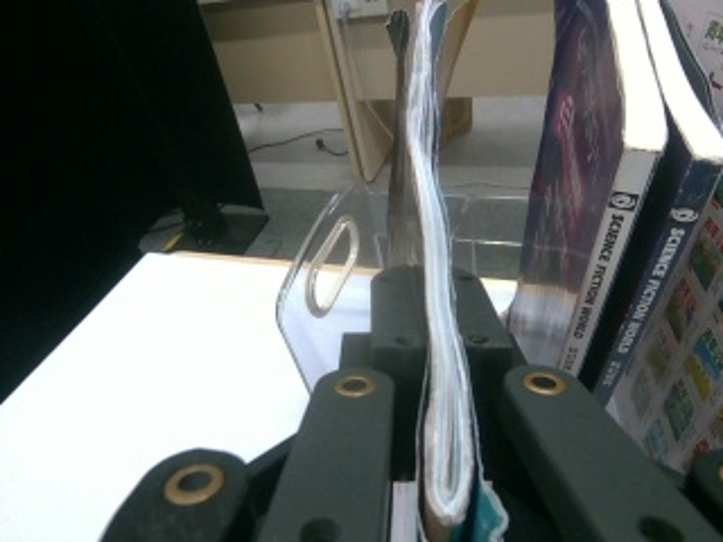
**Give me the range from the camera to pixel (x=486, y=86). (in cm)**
~148.4 centimetres

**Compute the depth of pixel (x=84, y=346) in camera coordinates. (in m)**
~0.493 metres

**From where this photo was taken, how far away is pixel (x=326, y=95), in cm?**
~169.8 centimetres

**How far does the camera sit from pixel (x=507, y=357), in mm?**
~80 millimetres

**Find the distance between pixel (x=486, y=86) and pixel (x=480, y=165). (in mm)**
~388 millimetres

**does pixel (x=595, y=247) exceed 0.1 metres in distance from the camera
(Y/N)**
Y

